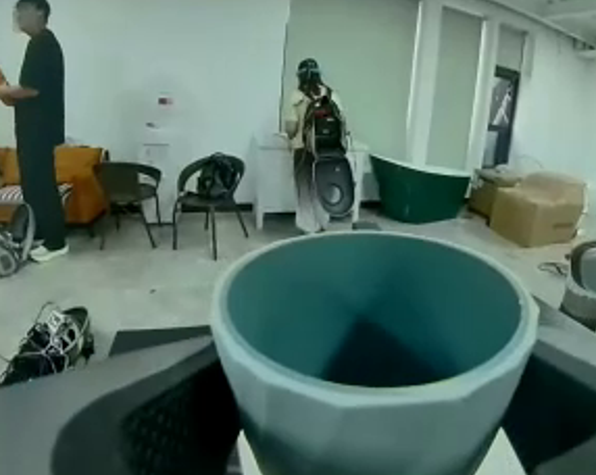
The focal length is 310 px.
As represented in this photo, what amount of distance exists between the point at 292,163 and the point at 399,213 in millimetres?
1194

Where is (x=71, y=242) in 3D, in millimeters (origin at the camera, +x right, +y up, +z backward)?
(-1801, -91, -2344)

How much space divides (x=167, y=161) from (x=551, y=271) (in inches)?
130.48

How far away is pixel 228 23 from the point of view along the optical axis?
247.3 centimetres

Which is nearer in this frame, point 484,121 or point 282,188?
point 282,188

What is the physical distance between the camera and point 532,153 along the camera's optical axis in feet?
11.794

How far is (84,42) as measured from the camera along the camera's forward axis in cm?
228.1

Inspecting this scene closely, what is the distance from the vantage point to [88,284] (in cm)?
190.3

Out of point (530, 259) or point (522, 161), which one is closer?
point (530, 259)

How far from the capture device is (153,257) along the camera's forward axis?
226.6 centimetres

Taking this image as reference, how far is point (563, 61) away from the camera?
10.152ft

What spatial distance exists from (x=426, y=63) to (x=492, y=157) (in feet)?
5.995

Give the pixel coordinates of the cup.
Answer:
(374, 373)

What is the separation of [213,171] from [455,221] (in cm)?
241.0

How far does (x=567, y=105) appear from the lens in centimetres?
337.5

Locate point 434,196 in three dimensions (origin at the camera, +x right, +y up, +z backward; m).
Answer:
(1.350, 0.385, -2.907)

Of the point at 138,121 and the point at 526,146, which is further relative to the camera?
the point at 526,146

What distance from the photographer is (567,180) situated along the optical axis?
91.05 inches
